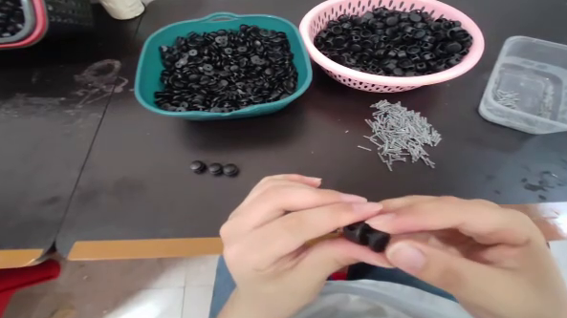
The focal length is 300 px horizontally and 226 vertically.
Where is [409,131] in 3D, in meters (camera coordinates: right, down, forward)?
(0.158, -0.049, 0.393)

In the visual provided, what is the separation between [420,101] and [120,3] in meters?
0.551

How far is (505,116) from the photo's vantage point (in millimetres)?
391

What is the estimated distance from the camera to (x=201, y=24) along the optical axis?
0.387 m

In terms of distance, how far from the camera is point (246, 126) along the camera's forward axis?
0.419m

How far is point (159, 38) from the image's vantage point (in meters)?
0.376

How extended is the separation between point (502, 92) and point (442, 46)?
0.444ft

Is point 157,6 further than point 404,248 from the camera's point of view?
Yes

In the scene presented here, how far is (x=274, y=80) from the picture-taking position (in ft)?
1.298

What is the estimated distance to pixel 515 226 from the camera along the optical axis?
0.551 ft

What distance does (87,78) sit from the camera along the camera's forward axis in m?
0.449

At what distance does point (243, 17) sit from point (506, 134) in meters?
0.409

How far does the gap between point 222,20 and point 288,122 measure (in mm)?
220

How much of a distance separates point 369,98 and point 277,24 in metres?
0.194

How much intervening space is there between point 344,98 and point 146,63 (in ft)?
0.920

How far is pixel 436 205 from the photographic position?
0.167 meters

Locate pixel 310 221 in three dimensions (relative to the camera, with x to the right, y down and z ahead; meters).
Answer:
(0.013, 0.039, 0.167)

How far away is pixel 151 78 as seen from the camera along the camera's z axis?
0.366m

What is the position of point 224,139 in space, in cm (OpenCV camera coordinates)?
(-8.1, -3.6, 41.0)
